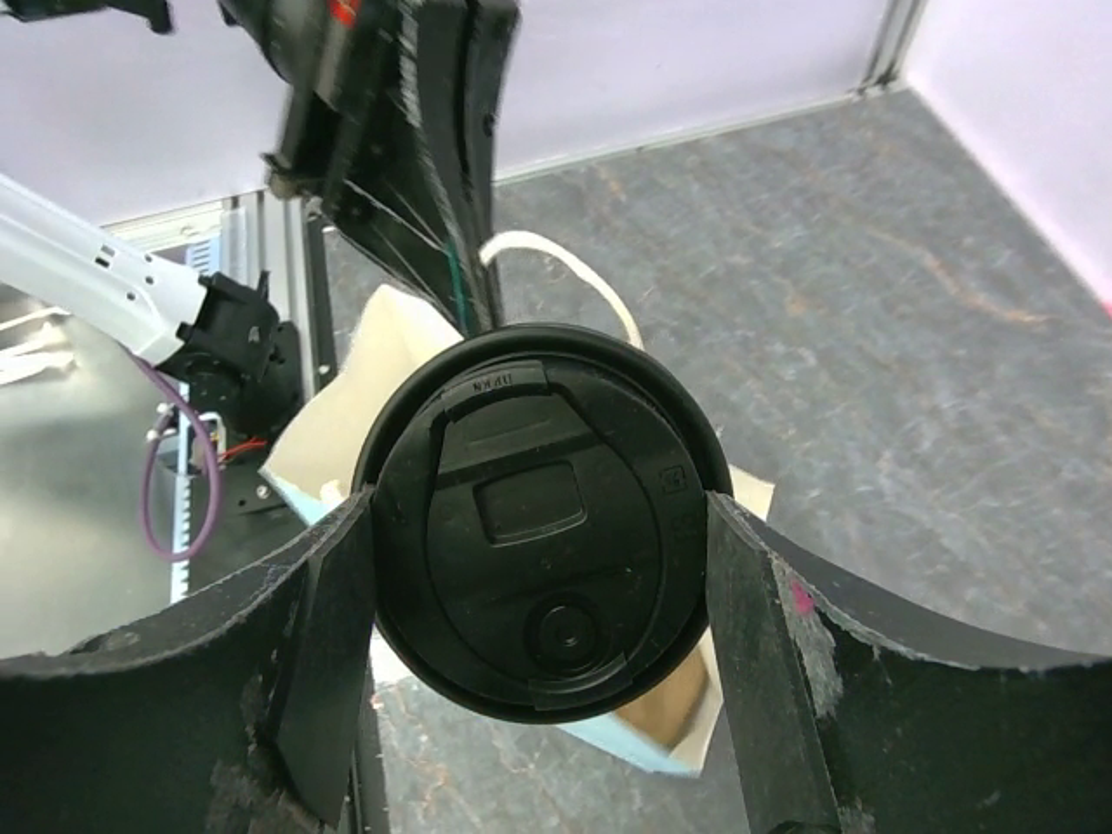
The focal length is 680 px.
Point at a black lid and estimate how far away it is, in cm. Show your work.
Location: (542, 464)
Edges: (520, 328), (578, 718)
Apparent size = √((578 - 520)² + (718 - 328)²) = 394 px
Physical size ≈ 8.5 cm
Distance = focal length · physical size / apparent size = 680 · 8.5 / 394 = 14.7 cm
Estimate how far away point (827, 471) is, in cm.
55.9
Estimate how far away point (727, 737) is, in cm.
46.5
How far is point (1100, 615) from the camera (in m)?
0.486
